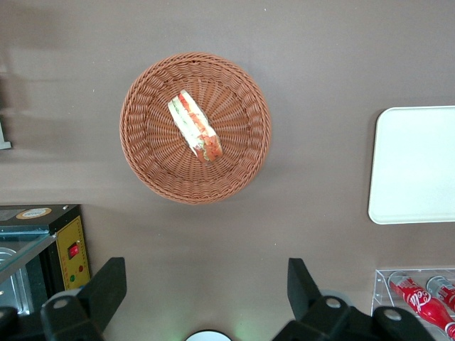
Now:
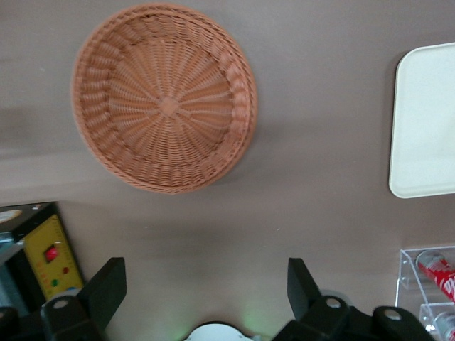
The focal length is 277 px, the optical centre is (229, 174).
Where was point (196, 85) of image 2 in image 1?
[221, 117]
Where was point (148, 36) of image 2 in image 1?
[188, 75]
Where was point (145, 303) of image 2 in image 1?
[146, 308]
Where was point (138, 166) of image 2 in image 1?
[164, 178]
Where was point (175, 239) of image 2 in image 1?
[184, 247]
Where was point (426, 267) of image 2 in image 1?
[396, 285]
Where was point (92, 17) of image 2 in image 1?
[145, 55]
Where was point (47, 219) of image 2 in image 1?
[74, 219]
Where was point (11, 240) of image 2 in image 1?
[47, 232]
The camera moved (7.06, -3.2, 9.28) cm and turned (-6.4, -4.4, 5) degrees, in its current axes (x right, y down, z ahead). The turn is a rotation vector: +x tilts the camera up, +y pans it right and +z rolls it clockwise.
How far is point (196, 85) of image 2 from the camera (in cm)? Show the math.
Match in image 1: (221, 117)
Lens distortion: small
With the camera's turn undone = (221, 117) rotated by (6.4, 4.4, -5) degrees = (236, 84)
Disparity in x = 236 - 196 = 40 px
Pixels from centre = 236 - 229 = 7 px
Depth = (focal length * move right - pixels from centre * move ahead) / disparity = (277 * 7.06 - 7 * 9.28) / 40 = (1955.62 - 64.96) / 40 = 1890.66 / 40 = 47.3 cm
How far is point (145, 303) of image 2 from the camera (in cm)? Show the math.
Match in image 1: (146, 308)
Lens distortion: small
With the camera's turn undone = (146, 308) rotated by (6.4, 4.4, -5) degrees = (182, 275)
Disparity in x = 182 - 145 = 37 px
Pixels from centre = 182 - 229 = -47 px
Depth = (focal length * move right - pixels from centre * move ahead) / disparity = (277 * 7.06 - (-47) * 9.28) / 37 = (1955.62 - (-436.16)) / 37 = 2391.78 / 37 = 64.6 cm
